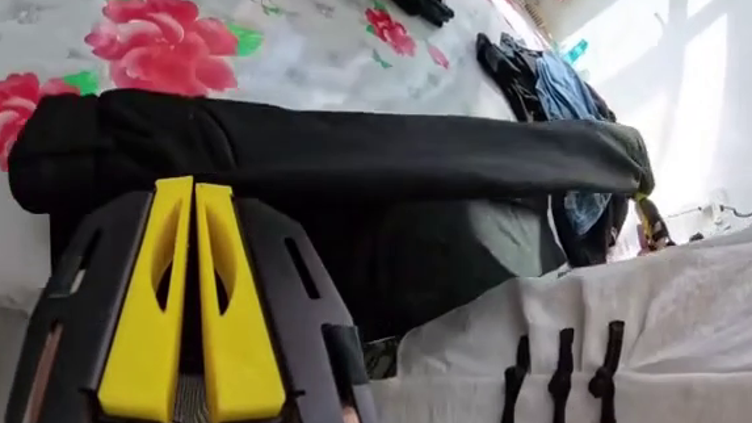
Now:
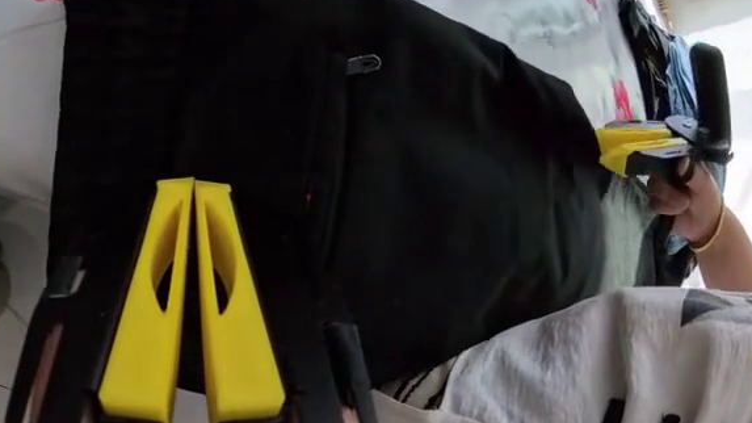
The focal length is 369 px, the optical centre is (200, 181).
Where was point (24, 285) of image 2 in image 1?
out of view
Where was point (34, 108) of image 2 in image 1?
[23, 247]
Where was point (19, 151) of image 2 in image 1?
[16, 274]
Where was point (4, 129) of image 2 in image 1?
[5, 261]
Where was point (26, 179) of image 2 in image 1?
[21, 291]
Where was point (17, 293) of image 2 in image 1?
out of view
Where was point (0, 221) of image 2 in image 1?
out of view
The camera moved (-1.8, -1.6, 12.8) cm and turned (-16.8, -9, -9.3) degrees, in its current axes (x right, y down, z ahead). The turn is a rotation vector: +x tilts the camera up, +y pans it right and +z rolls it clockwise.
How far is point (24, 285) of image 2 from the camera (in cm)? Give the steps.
In image 1: out of view, so can't triangulate
Estimated depth: about 79.8 cm
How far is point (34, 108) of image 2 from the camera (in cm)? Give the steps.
In image 1: (23, 247)
Lens distortion: too large to triangulate
Estimated depth: about 16.6 cm
